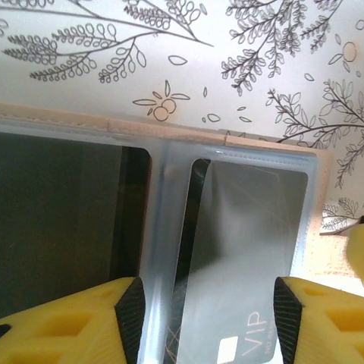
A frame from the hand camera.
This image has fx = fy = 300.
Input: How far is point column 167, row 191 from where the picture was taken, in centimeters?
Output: I'd estimate 10 cm.
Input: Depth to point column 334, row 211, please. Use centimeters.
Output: Its depth is about 14 cm.
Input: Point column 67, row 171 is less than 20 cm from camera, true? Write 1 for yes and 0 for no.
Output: 1
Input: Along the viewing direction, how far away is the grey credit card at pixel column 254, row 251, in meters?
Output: It's roughly 0.12 m from the lens.
